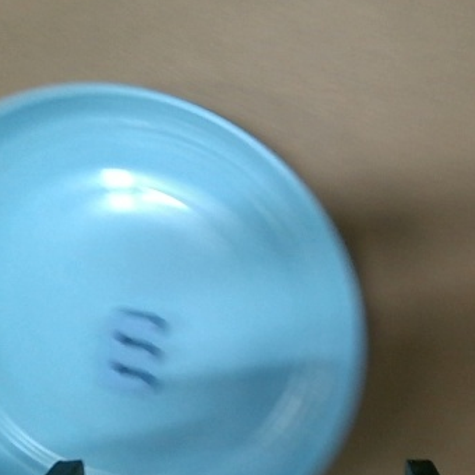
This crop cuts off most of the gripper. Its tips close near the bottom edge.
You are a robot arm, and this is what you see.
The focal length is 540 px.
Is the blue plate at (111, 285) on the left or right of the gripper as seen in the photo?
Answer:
left
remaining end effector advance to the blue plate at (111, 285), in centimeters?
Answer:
6.9 cm
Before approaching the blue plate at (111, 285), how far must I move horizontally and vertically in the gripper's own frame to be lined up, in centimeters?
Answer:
6.2 cm left and 4.9 cm up
